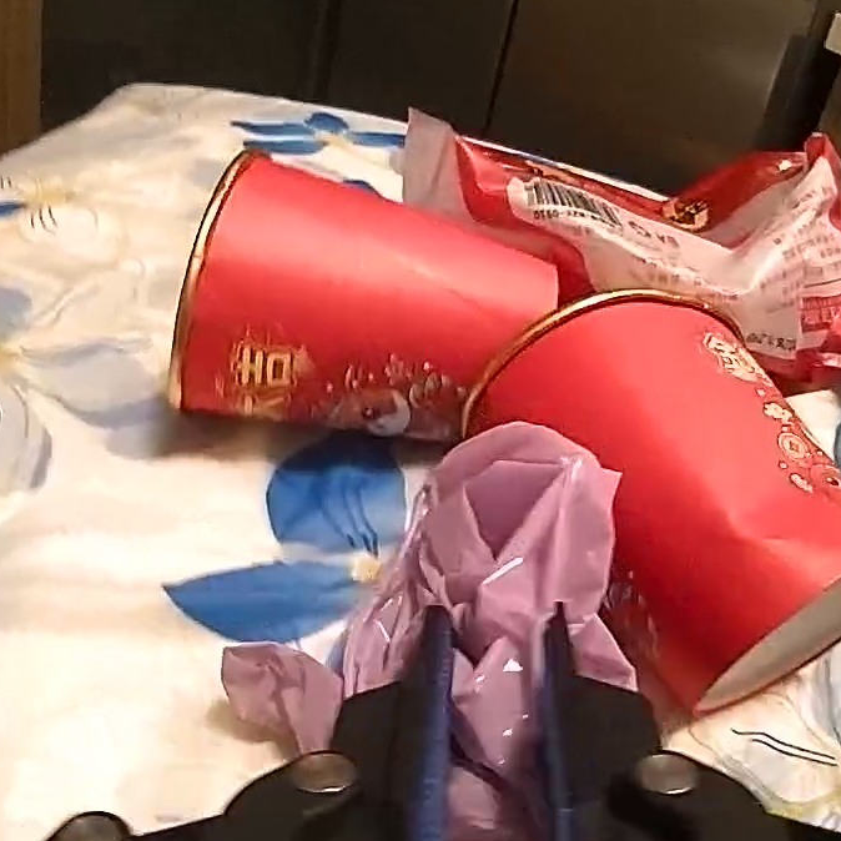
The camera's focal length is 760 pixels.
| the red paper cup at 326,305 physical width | 0.069 metres |
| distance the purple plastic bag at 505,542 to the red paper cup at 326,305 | 0.071 metres |
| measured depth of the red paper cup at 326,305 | 0.160 metres |
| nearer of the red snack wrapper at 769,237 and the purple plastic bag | the purple plastic bag |
